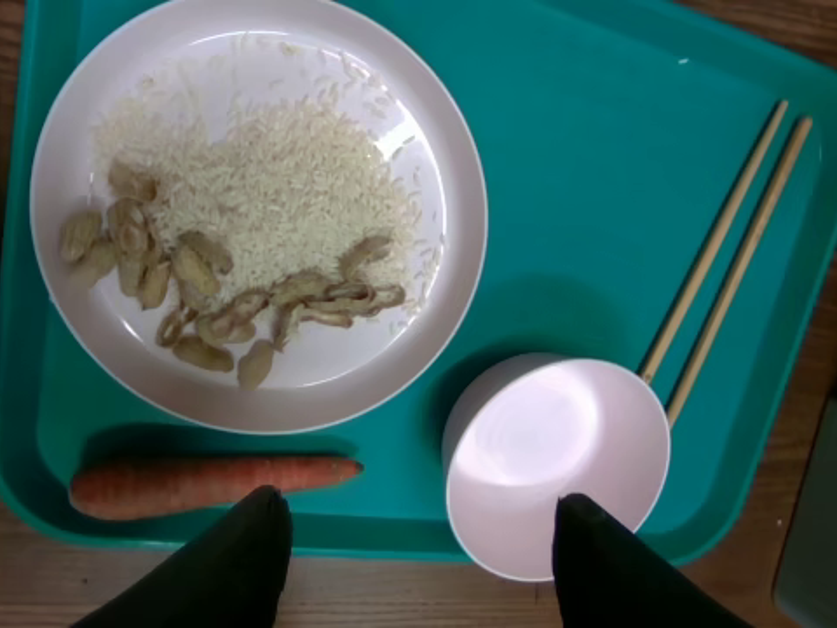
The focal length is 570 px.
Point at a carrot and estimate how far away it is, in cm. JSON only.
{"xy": [126, 489], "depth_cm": 24.7}
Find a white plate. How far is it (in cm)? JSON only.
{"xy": [199, 42], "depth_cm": 22.5}
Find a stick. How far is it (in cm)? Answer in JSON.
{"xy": [802, 128], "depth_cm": 31.5}
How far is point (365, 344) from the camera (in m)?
0.276
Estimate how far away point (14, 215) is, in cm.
21.8
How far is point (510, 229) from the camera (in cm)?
28.7
